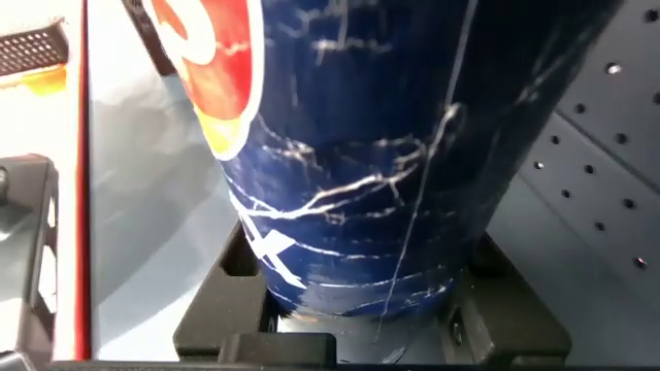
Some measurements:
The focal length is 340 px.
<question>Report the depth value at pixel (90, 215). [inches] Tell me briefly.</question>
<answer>The camera sees pixel (90, 215) at a depth of 9 inches.</answer>
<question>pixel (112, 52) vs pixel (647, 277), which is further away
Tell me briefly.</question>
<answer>Seen from the camera, of pixel (112, 52) and pixel (647, 277) the further one is pixel (112, 52).</answer>
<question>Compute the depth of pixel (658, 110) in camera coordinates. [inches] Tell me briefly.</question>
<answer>Measured from the camera, pixel (658, 110) is 6 inches away.</answer>
